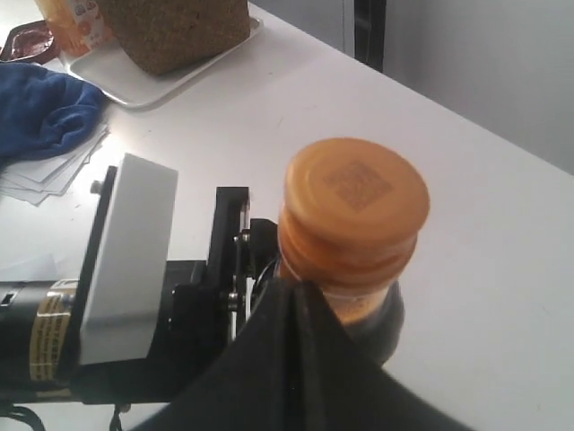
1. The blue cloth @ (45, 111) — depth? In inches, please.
21.1 in
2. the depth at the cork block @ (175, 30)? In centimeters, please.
57.2 cm
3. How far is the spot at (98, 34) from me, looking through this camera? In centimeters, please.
67.6 cm
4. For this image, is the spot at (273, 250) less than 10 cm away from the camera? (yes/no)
No
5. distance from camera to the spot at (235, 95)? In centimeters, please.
56.5 cm
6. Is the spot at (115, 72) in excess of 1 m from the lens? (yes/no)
No
